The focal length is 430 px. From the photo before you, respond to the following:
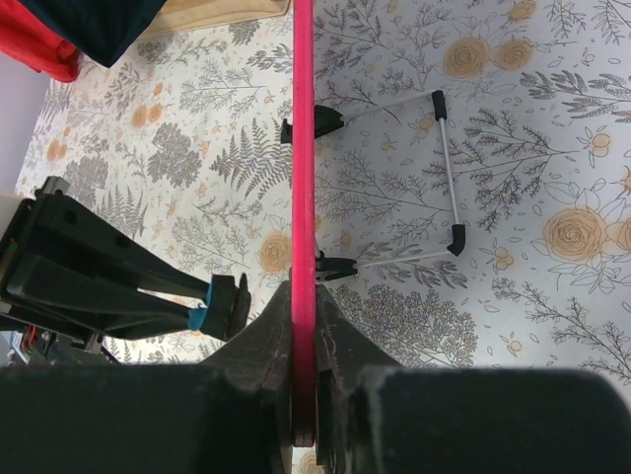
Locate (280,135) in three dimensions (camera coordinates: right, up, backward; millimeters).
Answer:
(-37, 107, -452)

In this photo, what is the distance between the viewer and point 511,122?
1.158 feet

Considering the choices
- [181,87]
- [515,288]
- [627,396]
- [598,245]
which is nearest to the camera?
[627,396]

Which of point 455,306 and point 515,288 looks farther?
point 455,306

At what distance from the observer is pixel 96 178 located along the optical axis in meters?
0.703

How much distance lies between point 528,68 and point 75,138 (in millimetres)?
741

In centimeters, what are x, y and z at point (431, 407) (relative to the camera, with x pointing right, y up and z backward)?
(0.8, -1.2, -3.1)

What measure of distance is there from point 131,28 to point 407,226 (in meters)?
0.486

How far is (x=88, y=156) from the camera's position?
729 mm

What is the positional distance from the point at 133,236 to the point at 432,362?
458 millimetres

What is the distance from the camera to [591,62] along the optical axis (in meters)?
0.328

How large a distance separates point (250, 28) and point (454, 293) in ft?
1.380

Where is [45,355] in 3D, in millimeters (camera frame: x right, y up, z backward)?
(-447, -195, -692)

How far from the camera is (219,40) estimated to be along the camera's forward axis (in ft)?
1.908

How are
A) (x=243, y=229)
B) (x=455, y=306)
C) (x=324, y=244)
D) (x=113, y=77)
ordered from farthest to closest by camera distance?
(x=113, y=77), (x=243, y=229), (x=324, y=244), (x=455, y=306)

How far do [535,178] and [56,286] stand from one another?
337 millimetres

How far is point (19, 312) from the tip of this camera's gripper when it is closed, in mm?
187

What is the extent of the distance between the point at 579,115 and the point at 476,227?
4.40 inches

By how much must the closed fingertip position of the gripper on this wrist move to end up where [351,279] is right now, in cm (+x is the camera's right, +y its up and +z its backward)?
(3.8, -2.2, -25.9)

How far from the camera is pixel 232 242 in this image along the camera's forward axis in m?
0.503

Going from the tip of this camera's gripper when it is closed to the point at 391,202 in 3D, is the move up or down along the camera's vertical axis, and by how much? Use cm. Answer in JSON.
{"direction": "up", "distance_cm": 5.1}

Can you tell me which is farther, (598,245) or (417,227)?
(417,227)

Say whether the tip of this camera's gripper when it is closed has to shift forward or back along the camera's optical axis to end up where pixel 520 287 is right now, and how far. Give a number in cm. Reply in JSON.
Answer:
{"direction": "forward", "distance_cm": 17.9}

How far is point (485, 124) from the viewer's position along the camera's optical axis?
0.364m

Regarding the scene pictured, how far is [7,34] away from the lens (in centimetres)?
69.7

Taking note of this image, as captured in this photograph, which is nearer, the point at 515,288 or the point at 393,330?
the point at 515,288

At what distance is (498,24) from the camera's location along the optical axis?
0.373 m
